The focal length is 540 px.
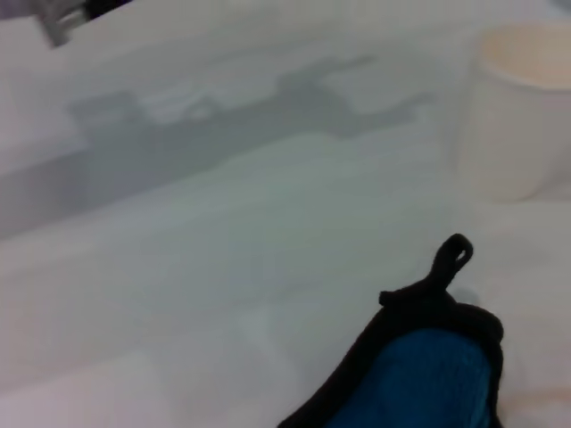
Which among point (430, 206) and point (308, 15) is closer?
point (430, 206)

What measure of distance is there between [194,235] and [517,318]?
18.0 centimetres

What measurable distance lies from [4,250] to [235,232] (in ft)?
0.43

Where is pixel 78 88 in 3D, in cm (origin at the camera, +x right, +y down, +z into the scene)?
(-16.9, -10.0, 43.2)

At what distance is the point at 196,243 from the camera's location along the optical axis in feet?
1.03

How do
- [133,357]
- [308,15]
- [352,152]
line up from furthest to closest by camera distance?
[308,15] > [352,152] > [133,357]

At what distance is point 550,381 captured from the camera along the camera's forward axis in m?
0.25

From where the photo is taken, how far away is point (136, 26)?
503 mm

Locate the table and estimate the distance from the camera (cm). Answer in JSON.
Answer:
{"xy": [179, 268], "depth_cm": 30.1}

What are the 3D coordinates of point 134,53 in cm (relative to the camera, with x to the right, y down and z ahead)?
(-13.5, -14.0, 46.8)

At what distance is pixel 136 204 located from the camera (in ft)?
1.11

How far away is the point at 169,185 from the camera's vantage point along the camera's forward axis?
13.73 inches

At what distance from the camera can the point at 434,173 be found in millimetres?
345

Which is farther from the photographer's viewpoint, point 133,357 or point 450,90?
point 450,90

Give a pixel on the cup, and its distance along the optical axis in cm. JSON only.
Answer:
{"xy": [517, 111], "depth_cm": 28.6}

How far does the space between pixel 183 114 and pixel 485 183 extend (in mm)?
218

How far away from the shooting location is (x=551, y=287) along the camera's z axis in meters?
0.28

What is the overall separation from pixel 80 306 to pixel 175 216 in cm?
7.6

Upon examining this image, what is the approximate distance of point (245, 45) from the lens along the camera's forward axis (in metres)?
0.47

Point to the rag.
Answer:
[428,384]
